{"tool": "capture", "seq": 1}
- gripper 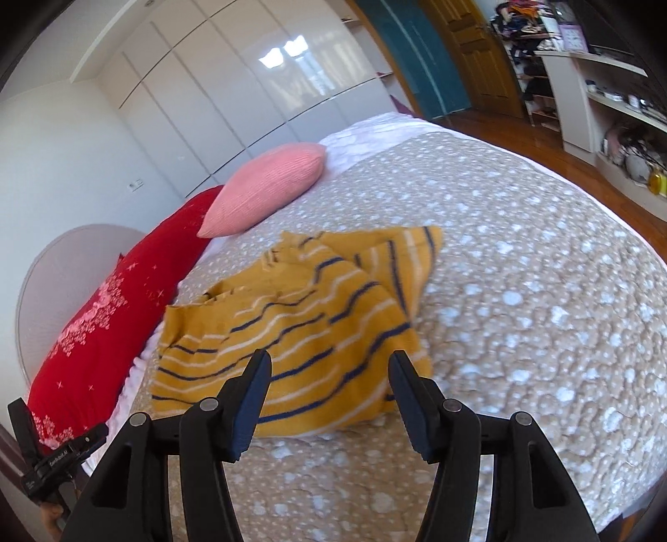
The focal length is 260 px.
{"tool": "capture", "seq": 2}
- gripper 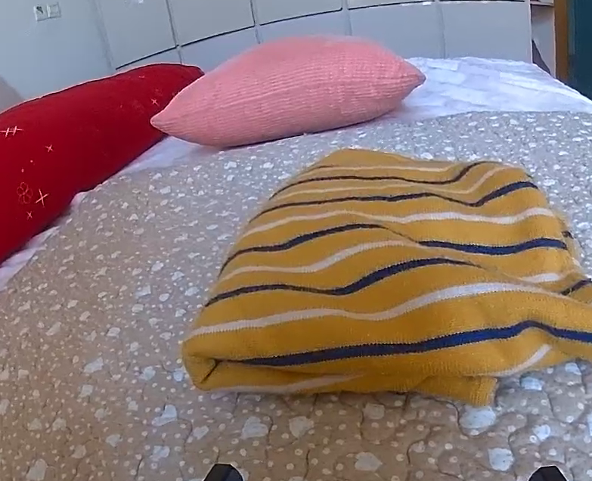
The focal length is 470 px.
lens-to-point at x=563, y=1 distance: 225.2cm
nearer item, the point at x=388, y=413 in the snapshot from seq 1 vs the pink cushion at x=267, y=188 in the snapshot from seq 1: the point at x=388, y=413 in the snapshot from seq 1
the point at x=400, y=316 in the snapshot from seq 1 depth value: 17.2cm
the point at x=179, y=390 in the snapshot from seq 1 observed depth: 27.6cm
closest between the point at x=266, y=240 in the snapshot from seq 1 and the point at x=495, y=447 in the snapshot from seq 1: the point at x=495, y=447 in the snapshot from seq 1
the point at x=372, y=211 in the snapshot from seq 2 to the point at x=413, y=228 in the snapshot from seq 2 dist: 2.9cm
